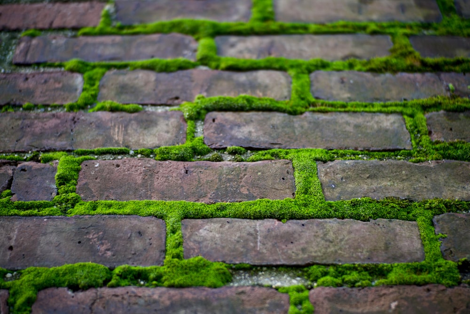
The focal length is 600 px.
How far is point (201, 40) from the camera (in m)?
0.688
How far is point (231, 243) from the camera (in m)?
0.520
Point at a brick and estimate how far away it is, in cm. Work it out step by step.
Position in the image: (303, 246)
Endpoints: (183, 238), (422, 244)
Apparent size = √((422 - 183)² + (244 - 238)²) = 239 px
Actual size ≈ 20.8 cm
Distance from the camera = focal length × actual size / apparent size = 600 × 20.8 / 239 = 52.2 cm
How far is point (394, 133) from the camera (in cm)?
59.4
